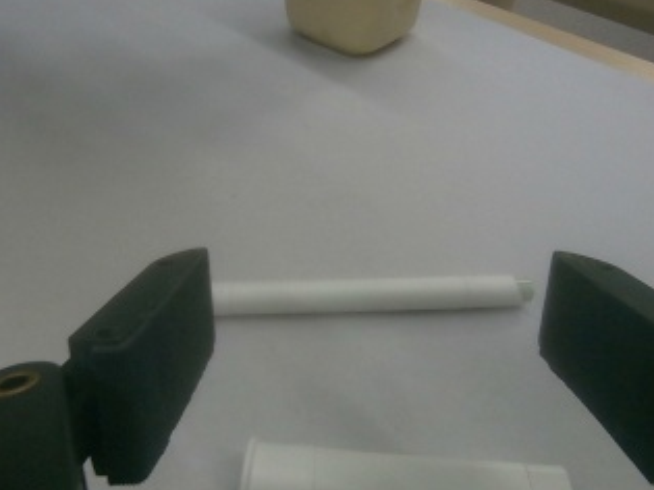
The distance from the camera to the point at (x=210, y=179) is 22.8 cm.
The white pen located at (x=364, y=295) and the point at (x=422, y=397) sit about 4.4 cm from each other.
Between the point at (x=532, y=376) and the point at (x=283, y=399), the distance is 9.2 cm.
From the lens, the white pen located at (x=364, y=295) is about 18.1 cm away.
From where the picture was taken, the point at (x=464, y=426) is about 15.2 cm away.
